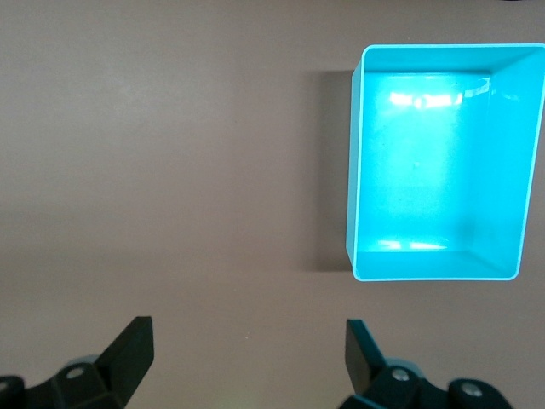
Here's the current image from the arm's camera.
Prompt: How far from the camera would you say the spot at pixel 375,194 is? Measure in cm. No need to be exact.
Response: 55 cm

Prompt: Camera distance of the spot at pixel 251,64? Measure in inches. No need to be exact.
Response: 20 in

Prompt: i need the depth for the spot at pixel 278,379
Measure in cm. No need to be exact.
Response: 62 cm

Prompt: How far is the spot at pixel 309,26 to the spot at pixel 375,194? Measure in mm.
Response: 286 mm

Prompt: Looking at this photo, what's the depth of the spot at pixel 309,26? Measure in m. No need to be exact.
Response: 0.50 m

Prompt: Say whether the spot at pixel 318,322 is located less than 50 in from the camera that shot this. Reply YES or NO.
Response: YES

